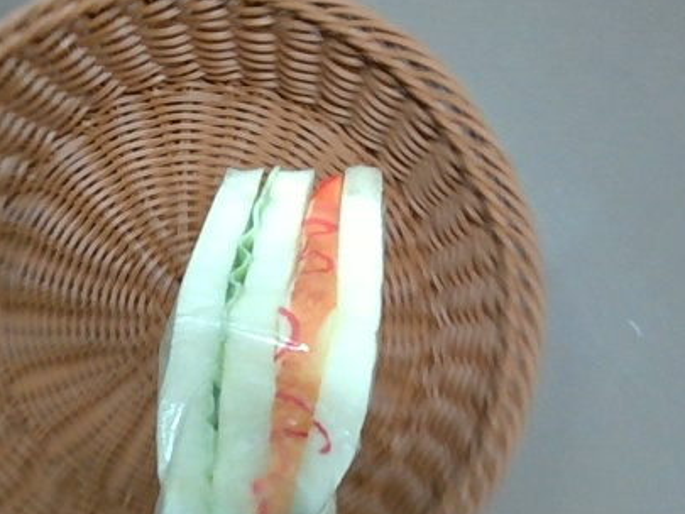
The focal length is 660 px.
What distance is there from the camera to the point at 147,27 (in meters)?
0.285

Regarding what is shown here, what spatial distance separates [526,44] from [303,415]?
248 mm

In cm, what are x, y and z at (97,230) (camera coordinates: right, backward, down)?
(-11.8, -31.0, -1.3)

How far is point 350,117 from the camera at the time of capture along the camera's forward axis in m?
0.307

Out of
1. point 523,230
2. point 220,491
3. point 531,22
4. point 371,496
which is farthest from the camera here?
point 531,22

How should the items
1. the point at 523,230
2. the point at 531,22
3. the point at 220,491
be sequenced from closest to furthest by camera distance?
the point at 220,491 < the point at 523,230 < the point at 531,22

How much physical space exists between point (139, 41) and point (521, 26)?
0.179 m

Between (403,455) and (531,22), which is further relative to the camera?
(531,22)

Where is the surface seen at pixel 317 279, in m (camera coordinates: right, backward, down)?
(-0.007, -0.168, 0.006)

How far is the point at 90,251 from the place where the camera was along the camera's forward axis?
1.017 feet

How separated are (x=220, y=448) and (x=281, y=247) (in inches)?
2.31

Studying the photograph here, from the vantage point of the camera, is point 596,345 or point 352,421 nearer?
point 352,421

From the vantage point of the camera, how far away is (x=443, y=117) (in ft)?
0.887

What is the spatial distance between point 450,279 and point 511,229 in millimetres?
43

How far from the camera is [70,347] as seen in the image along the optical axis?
31.0 cm

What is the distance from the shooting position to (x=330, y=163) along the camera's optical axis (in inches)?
12.26

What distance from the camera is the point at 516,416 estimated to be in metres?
0.271

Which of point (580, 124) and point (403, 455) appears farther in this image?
point (580, 124)

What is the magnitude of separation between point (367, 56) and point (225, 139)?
0.078m

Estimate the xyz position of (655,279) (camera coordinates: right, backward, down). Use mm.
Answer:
(152, -330, 12)

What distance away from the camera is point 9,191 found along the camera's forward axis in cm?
30.9

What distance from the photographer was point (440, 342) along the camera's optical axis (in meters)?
0.307

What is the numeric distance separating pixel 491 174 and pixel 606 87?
99mm
